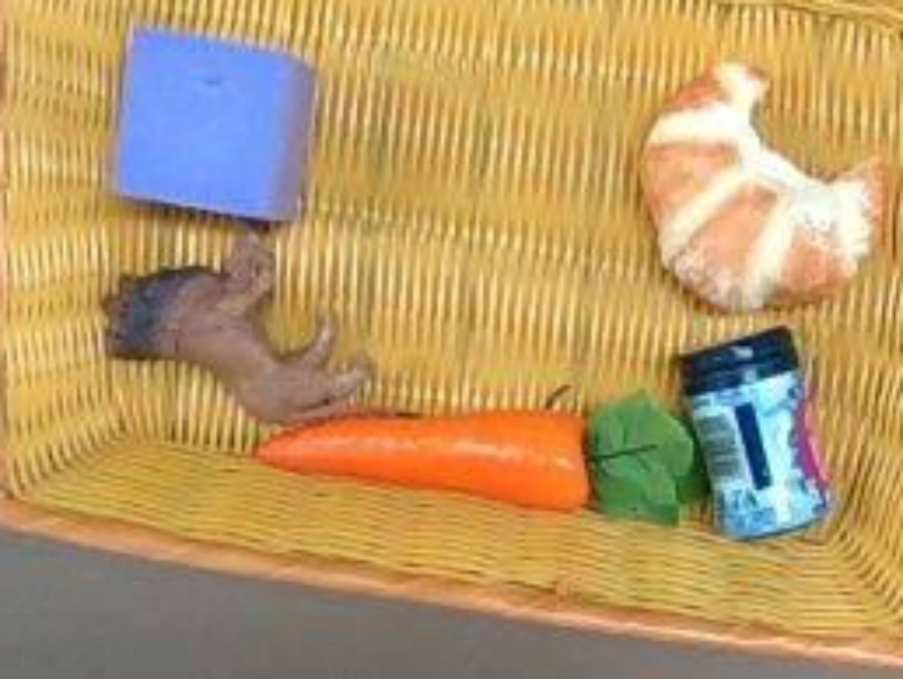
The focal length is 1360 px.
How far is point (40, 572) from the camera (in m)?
0.60
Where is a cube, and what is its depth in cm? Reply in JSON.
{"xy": [211, 134], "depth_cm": 50.8}
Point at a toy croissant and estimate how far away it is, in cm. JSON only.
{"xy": [757, 232], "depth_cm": 52.0}
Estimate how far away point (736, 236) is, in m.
0.52
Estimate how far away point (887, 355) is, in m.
0.55
